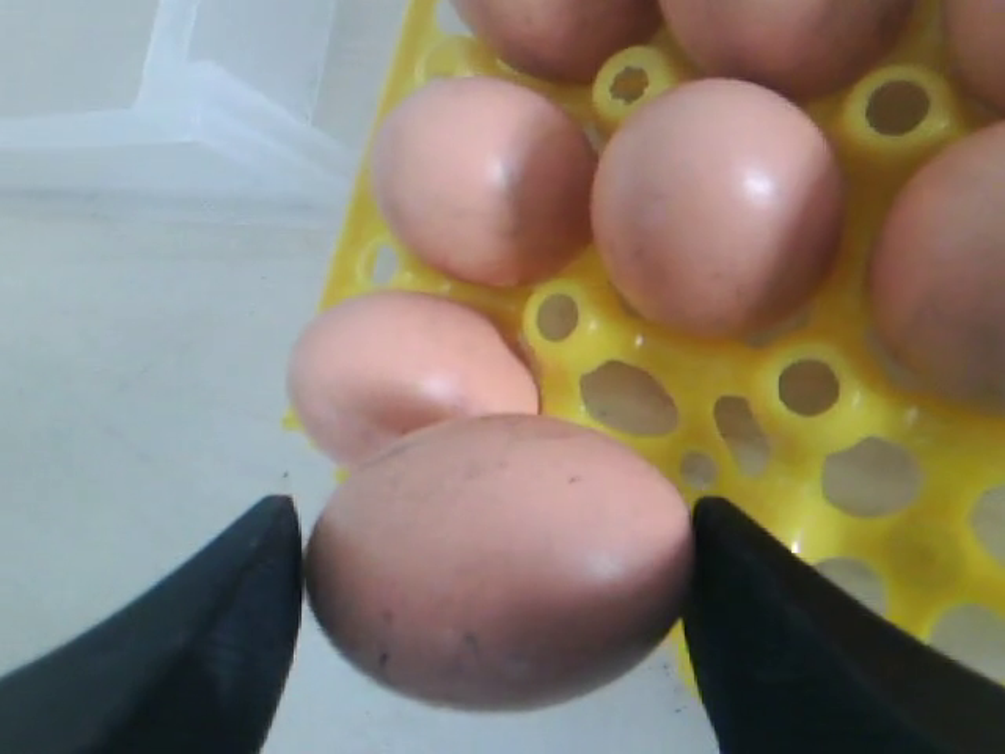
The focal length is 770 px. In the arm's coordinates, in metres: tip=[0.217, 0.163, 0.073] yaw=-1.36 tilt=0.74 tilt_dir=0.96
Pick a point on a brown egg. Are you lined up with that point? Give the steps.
Brown egg: at (500, 536)
Going straight down, the gripper lands at: (496, 550)
Offset right in the picture ≈ 0.013 m
Offset up in the picture ≈ 0.004 m
Picture right, in the arm's axes = (cos(yaw), sin(yaw)) = (cos(-1.36), sin(-1.36)) = (0.209, -0.978)
Picture up, in the arm's axes = (-sin(yaw), cos(yaw)) = (0.978, 0.209)
Move = offset right · picture right + offset up · picture up = 0.013 · (0.209, -0.978) + 0.004 · (0.978, 0.209) = (0.007, -0.012) m
Goal = tip + move = (0.217, 0.163) + (0.007, -0.012) = (0.224, 0.151) m
Distance to move = √(0.007² + (-0.012)²) = 0.014 m
Lined up (within 0.02 m)? 0.014 < 0.02, so yes
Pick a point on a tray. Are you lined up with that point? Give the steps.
Tray: at (707, 395)
Going straight down, the gripper lands at: (496, 550)
Offset right in the picture ≈ 0.024 m
Offset up in the picture ≈ 0.027 m
Picture right, in the arm's axes = (cos(yaw), sin(yaw)) = (cos(-1.36), sin(-1.36)) = (0.209, -0.978)
Picture up, in the arm's axes = (-sin(yaw), cos(yaw)) = (0.978, 0.209)
Move = offset right · picture right + offset up · picture up = 0.024 · (0.209, -0.978) + 0.027 · (0.978, 0.209) = (0.031, -0.018) m
Goal = tip + move = (0.217, 0.163) + (0.031, -0.018) = (0.248, 0.145) m
Distance to move = √(0.031² + (-0.018)²) = 0.036 m
Lined up (within 0.02 m)? 0.036 ≥ 0.02, so no
